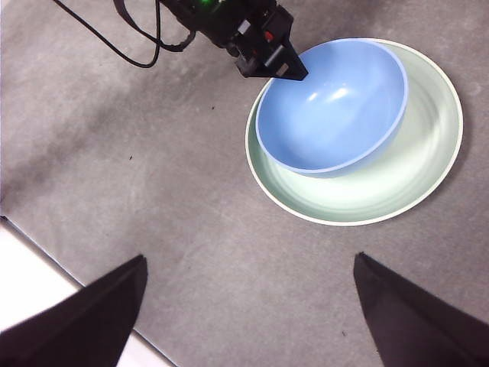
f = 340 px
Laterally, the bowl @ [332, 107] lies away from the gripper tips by 9 centimetres right.
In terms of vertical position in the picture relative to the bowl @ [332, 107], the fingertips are further down.
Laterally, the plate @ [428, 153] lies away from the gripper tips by 16 centimetres right.
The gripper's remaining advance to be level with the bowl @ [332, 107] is 26 centimetres.
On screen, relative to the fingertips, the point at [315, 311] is lower.
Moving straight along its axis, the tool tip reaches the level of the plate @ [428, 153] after 20 centimetres.
